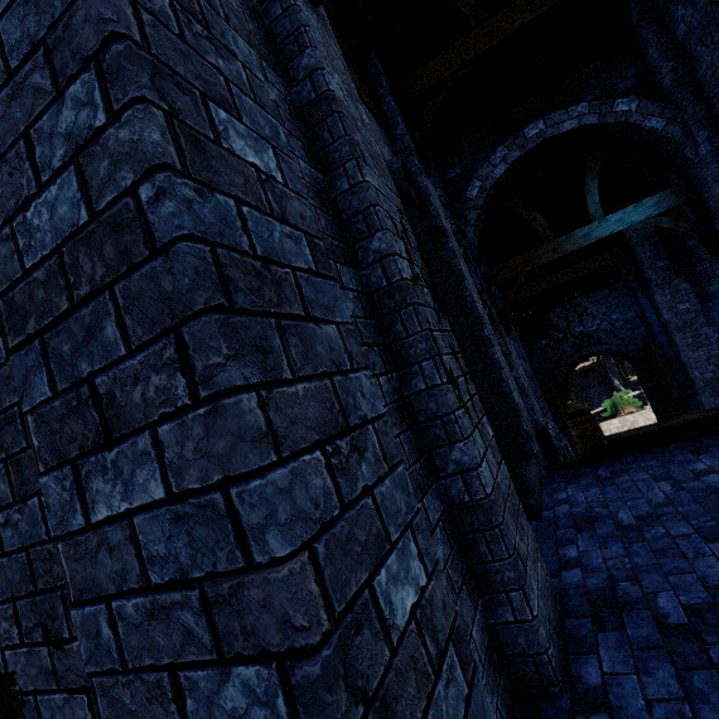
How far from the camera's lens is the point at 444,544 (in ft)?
7.81

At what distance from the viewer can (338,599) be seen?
936mm

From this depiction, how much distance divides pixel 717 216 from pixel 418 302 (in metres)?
8.60

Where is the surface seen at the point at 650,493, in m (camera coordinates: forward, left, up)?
(4.43, -3.15, -1.45)

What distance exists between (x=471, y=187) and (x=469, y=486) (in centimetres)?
827

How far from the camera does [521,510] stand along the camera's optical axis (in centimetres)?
325

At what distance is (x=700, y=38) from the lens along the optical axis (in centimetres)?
660

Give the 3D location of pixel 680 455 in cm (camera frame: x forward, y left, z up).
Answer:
(512, -403, -120)

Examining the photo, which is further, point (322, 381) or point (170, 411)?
point (322, 381)

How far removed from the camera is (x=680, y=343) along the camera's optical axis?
12910mm

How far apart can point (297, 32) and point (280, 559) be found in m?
3.51

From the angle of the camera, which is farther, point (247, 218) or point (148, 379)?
point (247, 218)

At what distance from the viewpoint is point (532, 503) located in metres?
3.94

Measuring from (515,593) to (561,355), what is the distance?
54.0 feet

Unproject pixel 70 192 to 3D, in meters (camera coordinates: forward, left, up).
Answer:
(1.07, 0.78, 0.45)

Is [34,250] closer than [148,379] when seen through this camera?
No

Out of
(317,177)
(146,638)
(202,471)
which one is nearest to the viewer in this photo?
(202,471)

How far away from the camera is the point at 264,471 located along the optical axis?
87 centimetres

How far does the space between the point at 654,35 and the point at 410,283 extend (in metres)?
8.97

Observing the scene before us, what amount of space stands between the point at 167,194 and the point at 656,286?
1566 cm

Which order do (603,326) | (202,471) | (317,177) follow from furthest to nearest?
(603,326) > (317,177) > (202,471)

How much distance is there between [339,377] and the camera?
133 centimetres

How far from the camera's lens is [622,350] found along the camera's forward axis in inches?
626
